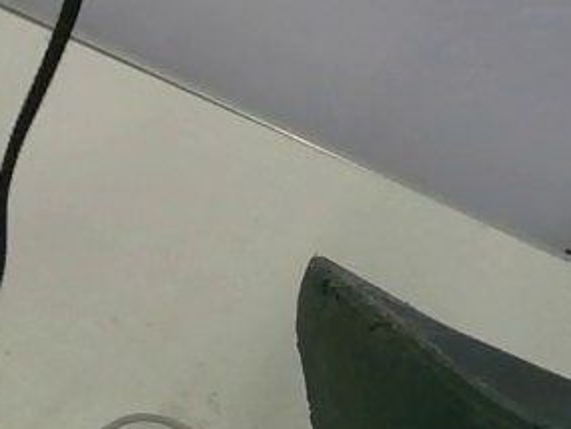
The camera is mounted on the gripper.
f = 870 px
**Question:** Let me know the depth of the spot at (393, 371).
**Answer:** 4.3 in

**Question:** Tell me the distance between the spot at (393, 371) and the spot at (525, 91).
**Answer:** 21.8 in

**Question:** Distance, the spot at (75, 301) to the spot at (299, 65)?
**Answer:** 11.3 in

**Question:** Please report the distance between the lens and the spot at (299, 65).
**Answer:** 26.6 in

**Question:** Judging by depth only, is the spot at (163, 315) nearer to the viewer than the spot at (525, 91)?
**Answer:** yes

**Question:** I wonder if the spot at (75, 301) is further away from the camera than the spot at (255, 29).
**Answer:** no

